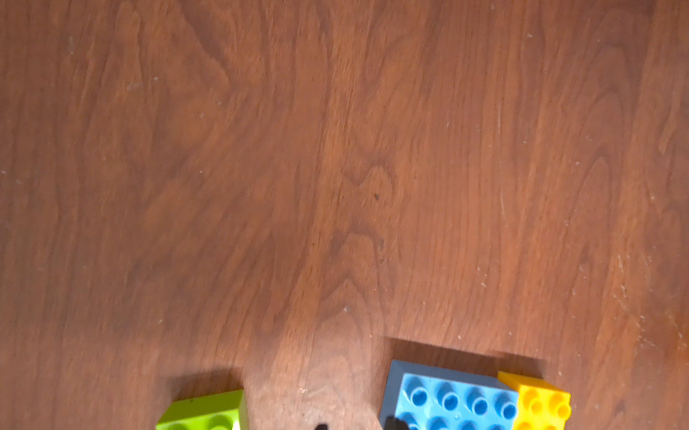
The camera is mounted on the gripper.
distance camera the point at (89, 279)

I'd say 14.3 centimeters.

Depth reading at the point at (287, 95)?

I'd say 15.9 centimeters.

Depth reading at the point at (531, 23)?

17.9 centimeters or so.

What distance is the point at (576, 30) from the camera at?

Maybe 18.3 centimeters.

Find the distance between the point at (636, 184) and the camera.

Somewhere near 18.6 centimeters.

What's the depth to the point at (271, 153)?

Looks like 15.6 centimeters.

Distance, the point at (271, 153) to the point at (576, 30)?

That's roughly 18.2 centimeters.

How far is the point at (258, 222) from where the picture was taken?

Its depth is about 15.4 centimeters.

